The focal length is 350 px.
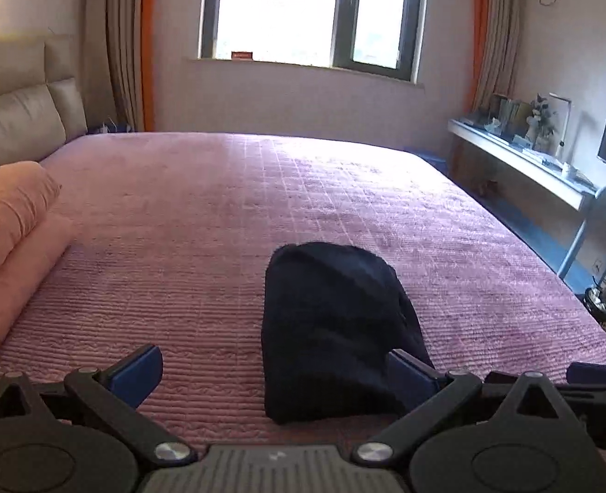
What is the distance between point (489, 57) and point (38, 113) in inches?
102.31

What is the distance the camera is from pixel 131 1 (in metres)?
1.519

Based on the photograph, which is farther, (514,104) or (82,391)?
(514,104)

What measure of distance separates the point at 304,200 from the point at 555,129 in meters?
1.765

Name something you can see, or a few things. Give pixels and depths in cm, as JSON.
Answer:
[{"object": "pink bedspread", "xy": [231, 216], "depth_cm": 87.4}, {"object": "desk shelf", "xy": [523, 161], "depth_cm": 147.2}, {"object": "dark navy garment", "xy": [335, 332], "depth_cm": 49.1}]

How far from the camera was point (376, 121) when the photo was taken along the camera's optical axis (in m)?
2.185

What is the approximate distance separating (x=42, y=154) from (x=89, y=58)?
923 millimetres

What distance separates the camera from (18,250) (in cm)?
48.1

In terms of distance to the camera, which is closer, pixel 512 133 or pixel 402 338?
pixel 402 338

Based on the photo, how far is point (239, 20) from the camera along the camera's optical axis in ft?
6.136

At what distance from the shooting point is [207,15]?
1788 mm

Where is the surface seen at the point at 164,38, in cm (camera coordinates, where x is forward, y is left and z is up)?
(178.9, 83.9, 134.4)

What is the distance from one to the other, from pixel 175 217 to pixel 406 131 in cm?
187.4

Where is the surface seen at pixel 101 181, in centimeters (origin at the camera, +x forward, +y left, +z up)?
(99.7, 66.1, 22.7)

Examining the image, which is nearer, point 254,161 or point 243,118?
point 254,161

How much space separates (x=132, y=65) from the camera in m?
1.763

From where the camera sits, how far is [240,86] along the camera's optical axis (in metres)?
2.029

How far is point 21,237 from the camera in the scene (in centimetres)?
49.3
